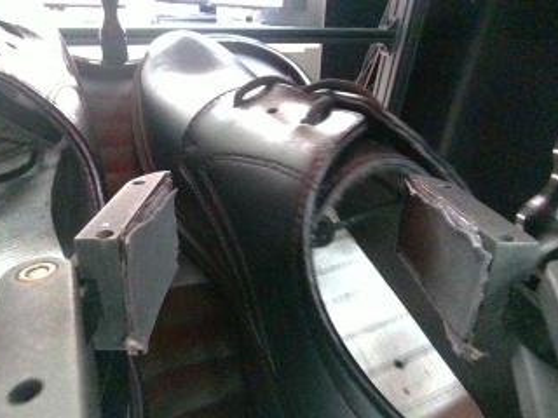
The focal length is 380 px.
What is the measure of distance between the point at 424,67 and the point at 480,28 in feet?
0.572

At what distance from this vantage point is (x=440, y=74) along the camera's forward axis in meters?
1.145

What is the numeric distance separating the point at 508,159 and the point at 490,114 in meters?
0.135

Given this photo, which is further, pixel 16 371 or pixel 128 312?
pixel 128 312

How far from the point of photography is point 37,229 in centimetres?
15.4

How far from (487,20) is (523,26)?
0.095m

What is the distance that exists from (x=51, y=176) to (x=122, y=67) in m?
0.106

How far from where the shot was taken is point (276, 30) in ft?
3.245

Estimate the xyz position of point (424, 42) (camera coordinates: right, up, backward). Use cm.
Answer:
(43.8, 50.4, -115.7)

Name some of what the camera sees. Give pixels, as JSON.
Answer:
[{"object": "black shoe", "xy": [269, 164]}]

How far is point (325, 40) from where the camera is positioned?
1105 mm

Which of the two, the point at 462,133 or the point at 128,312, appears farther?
the point at 462,133

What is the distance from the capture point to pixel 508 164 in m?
1.071

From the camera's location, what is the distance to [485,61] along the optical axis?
1.051 m

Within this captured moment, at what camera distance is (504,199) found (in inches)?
43.27

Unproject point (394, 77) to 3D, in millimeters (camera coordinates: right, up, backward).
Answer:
(357, 407, -1182)

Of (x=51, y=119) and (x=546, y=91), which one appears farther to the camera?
(x=546, y=91)

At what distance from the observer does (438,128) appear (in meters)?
1.188
